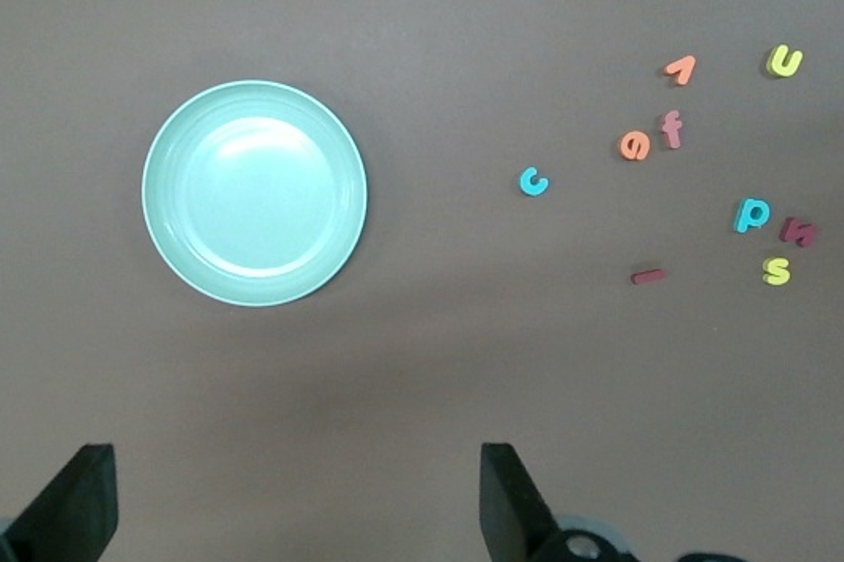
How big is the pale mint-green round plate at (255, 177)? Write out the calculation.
True size ~ 19.7 cm
Opposite edges: (253, 80), (253, 304)
Size in the image = 304 - 80 = 224 px
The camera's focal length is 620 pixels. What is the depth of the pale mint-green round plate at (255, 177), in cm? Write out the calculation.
Distance = focal length * true size / size in the image = 620 * 19.7 / 224 = 54.5 cm
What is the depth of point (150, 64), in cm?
55.2
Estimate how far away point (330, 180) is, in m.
0.55
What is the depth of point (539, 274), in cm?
56.6
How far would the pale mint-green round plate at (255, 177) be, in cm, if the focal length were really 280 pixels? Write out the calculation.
Distance = focal length * true size / size in the image = 280 * 19.7 / 224 = 24.6 cm
